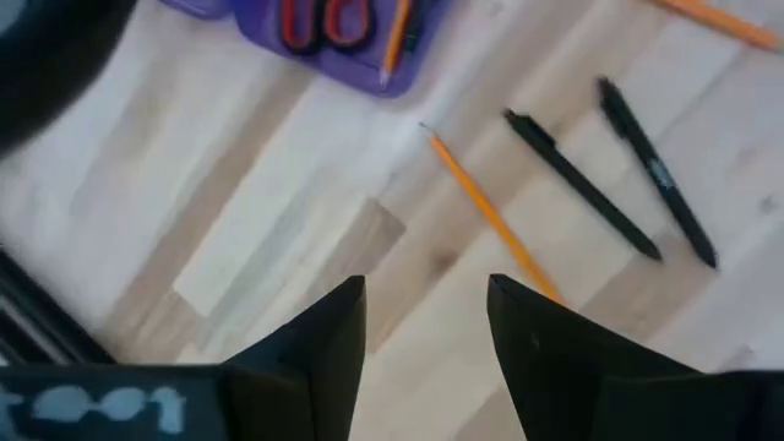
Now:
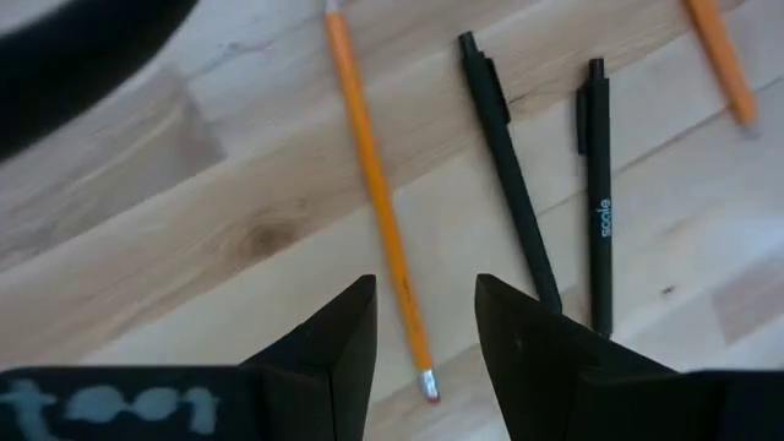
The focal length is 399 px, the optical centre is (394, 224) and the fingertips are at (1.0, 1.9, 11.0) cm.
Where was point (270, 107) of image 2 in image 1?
[419, 195]
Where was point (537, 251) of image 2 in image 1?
[616, 215]
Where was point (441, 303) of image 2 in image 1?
[562, 269]
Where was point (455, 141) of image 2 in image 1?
[527, 169]
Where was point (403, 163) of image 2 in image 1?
[501, 194]
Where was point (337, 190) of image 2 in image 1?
[469, 223]
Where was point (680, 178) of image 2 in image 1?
[726, 115]
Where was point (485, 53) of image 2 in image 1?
[524, 112]
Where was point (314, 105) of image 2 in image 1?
[440, 185]
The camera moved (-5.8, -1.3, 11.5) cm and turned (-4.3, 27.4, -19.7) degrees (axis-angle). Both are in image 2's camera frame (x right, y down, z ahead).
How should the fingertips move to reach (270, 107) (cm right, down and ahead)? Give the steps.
Same point in image 1: (419, 195)
Lens distortion: small
Corrected for the turn = (419, 195) rotated by (4.3, -27.4, 19.7) degrees = (237, 137)
Shift in x = 237 − 270 = -33 px
Pixels from centre = 237 − 394 = -157 px
Depth = (focal length × move right − pixels from centre × move ahead) ÷ shift = (399 × (-5.8) − (-157) × 11.5) ÷ (-33) = (-2314.2 − (-1805.5)) ÷ (-33) = -508.7 ÷ (-33) = 15.4 cm
Right of the camera = (x − centre x) × depth ÷ focal length = (270 − 394) × 15.4 ÷ 399 = -4.8 cm
Down from the camera = (y − centre y) × depth ÷ focal length = (107 − 224) × 15.4 ÷ 399 = -4.5 cm
From the fingertips = (right, down, depth) − fingertips = (-4.8, -4.5, 15.4) − (1.0, 1.9, 11.0) = (-5.8, -6.4, 4.4) cm
Between the fingers? no
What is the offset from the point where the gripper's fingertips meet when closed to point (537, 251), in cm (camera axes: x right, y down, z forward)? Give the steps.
Same point in image 1: (616, 215)
Lens distortion: small
Corrected for the turn = (616, 215) rotated by (4.3, -27.4, 19.7) degrees = (405, 224)
Shift in x = 405 − 537 = -132 px
Pixels from centre = 405 − 394 = 11 px
Depth = (focal length × move right − pixels from centre × move ahead) ÷ shift = (399 × (-5.8) − 11 × 11.5) ÷ (-132) = (-2314.2 − 126.5) ÷ (-132) = -2440.7 ÷ (-132) = 18.5 cm
Right of the camera = (x − centre x) × depth ÷ focal length = (537 − 394) × 18.5 ÷ 399 = 6.6 cm
Down from the camera = (y − centre y) × depth ÷ focal length = (251 − 224) × 18.5 ÷ 399 = 1.3 cm
From the fingertips = (right, down, depth) − fingertips = (6.6, 1.3, 18.5) − (1.0, 1.9, 11.0) = (5.6, -0.6, 7.5) cm
Between the fingers? no
